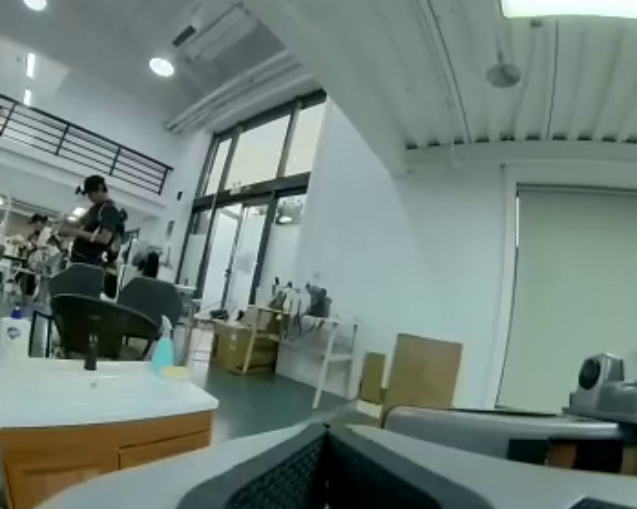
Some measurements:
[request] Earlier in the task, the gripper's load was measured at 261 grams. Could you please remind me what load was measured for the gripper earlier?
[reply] 261 grams
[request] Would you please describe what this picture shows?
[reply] A bright, high-ceilinged workspace with a white sink on a wooden cabinet, dark chairs, cardboard boxes, tall windows and people standing in the background on the left.
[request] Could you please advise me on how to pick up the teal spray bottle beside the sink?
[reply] Grip it gently around the body, keep it upright and avoid squeezing the trigger.
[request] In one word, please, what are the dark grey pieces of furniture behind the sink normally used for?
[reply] Sitting
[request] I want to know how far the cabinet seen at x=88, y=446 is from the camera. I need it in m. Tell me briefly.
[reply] Close to 0.44 m.
